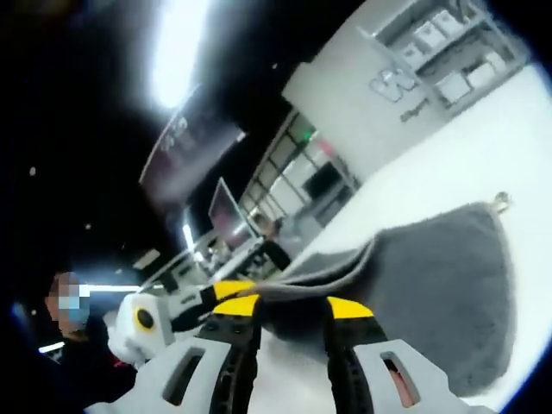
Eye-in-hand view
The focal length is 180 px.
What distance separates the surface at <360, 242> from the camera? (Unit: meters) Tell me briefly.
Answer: Somewhere near 0.36 meters.
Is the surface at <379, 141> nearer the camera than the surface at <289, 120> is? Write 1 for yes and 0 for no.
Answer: 1
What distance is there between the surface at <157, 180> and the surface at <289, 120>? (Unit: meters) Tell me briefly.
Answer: roughly 3.55 meters
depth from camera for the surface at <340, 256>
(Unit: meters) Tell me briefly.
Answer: About 0.36 meters.
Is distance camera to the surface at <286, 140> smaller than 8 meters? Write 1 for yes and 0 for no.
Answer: 1
